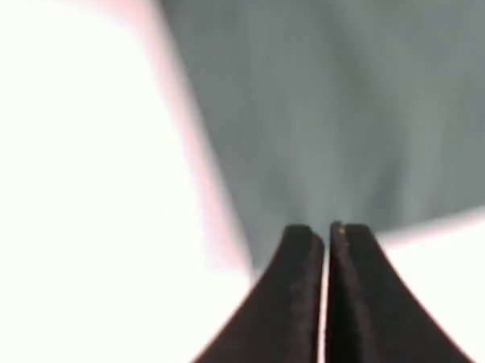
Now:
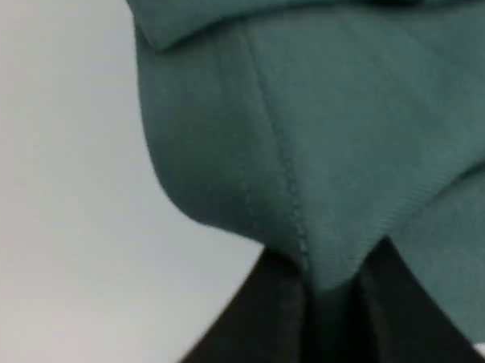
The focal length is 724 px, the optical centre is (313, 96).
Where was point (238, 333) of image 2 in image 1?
on the gripper
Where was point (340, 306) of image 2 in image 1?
on the gripper
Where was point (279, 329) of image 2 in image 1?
on the gripper
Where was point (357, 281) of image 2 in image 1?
on the gripper
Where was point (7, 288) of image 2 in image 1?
out of view
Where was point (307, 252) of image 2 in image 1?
on the gripper
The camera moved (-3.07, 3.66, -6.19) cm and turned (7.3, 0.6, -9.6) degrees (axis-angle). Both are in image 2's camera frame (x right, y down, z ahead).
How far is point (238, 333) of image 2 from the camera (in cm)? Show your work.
In image 1: it moves with the camera, so can't triangulate
Depth ≈ 8.3 cm
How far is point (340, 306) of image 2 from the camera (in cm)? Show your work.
In image 1: it moves with the camera, so can't triangulate
Depth ≈ 9.7 cm
